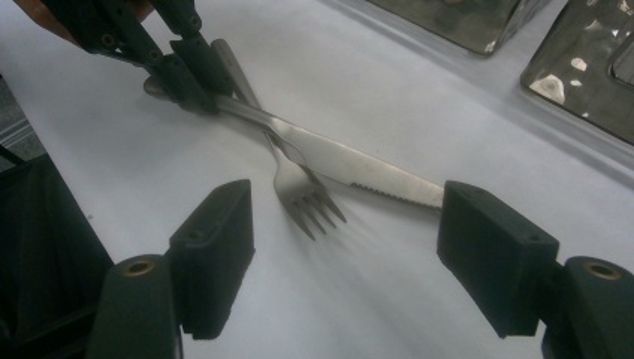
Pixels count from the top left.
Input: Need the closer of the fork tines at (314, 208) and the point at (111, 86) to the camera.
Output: the fork tines at (314, 208)
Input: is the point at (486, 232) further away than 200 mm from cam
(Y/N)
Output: N
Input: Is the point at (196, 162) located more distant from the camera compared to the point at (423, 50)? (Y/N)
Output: N
